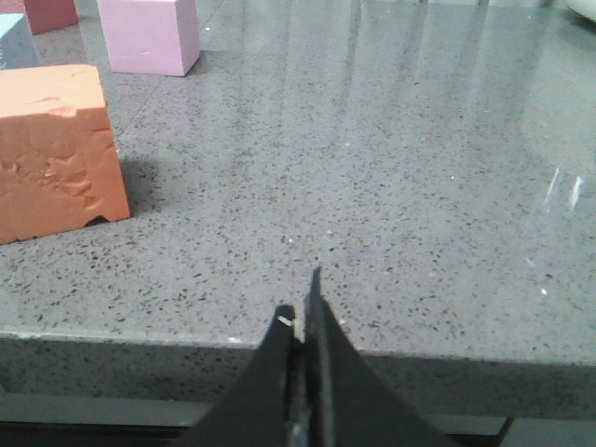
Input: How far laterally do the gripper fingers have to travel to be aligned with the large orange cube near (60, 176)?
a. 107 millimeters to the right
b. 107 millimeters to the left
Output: b.
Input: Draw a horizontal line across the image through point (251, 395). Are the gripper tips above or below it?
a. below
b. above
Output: b.
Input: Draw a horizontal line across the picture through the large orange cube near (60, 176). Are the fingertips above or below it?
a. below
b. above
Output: a.
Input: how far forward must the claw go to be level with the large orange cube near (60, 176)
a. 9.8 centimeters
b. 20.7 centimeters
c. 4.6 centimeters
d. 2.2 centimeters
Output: a.
